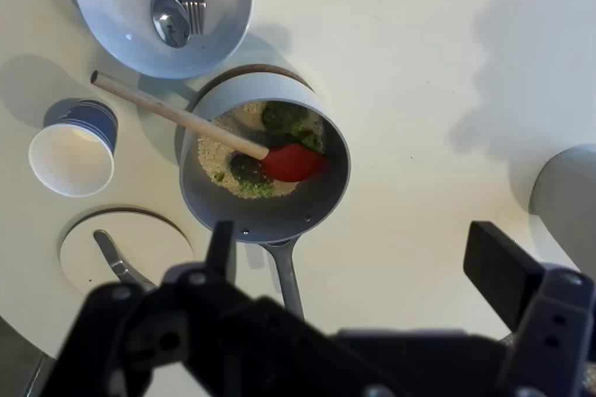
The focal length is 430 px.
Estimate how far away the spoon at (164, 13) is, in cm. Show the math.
Actual span ≈ 3.6 cm
Edges: (152, 17), (183, 7)
Span in the image = √((183 − 152)² + (17 − 7)²) = 33 px
Distance from the camera = focal length × actual span / span in the image = 430 × 3.6 / 33 = 46.9 cm
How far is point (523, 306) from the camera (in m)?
0.126
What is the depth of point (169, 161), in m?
0.594
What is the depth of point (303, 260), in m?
0.746
